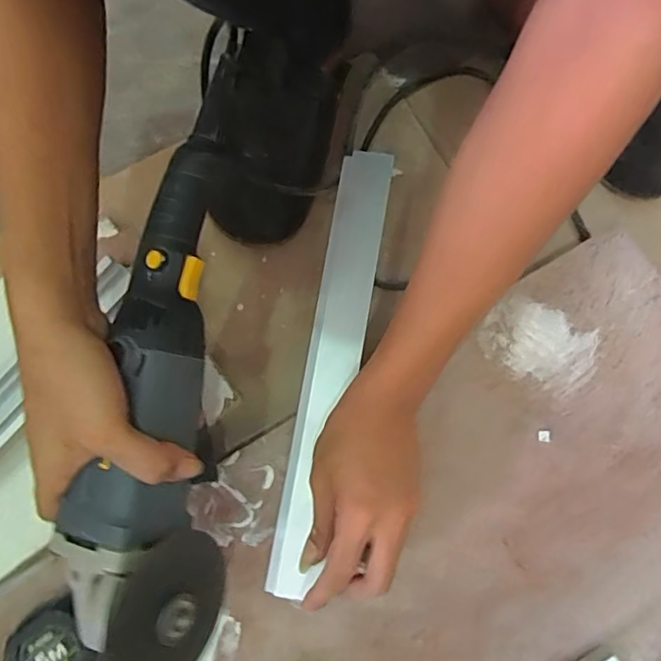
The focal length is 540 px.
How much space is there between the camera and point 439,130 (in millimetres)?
575

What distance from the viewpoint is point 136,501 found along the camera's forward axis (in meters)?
0.32

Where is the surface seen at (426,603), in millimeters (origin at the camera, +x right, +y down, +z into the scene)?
(75, 214, 410)

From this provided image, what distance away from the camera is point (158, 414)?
1.095 feet

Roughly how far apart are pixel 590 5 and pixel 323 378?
0.29m

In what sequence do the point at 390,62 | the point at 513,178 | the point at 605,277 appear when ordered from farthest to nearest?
1. the point at 390,62
2. the point at 605,277
3. the point at 513,178

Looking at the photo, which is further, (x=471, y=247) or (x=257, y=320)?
(x=257, y=320)

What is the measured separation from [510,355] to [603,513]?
0.14 m

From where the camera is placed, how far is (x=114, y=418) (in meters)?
0.31

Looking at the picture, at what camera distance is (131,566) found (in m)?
0.32

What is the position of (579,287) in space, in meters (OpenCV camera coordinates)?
(0.216, -0.037, 0.468)

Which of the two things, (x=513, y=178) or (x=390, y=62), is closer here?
(x=513, y=178)

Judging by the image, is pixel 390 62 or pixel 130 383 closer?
pixel 130 383

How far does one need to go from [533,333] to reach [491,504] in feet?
0.48

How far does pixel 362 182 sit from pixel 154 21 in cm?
32.1

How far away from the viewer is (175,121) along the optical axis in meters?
0.60

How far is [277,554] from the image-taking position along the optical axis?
413mm

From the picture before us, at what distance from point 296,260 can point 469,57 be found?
29.3 centimetres

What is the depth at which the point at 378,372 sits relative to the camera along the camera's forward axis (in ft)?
1.24

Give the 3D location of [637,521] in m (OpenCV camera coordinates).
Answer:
(0.245, 0.152, 0.416)

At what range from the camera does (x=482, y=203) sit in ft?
1.06

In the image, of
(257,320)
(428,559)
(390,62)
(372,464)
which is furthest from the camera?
(390,62)

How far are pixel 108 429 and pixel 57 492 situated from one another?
7.2 centimetres
